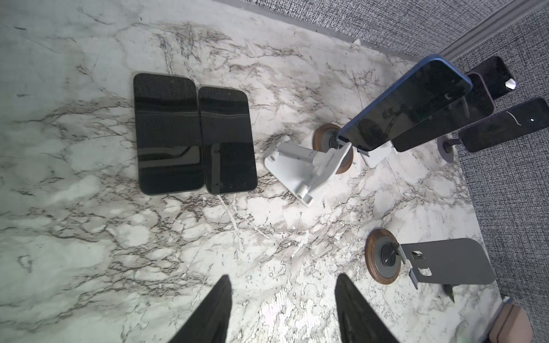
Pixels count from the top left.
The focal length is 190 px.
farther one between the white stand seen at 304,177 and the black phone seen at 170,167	white stand
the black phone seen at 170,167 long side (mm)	146
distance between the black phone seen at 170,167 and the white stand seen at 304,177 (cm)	19.2
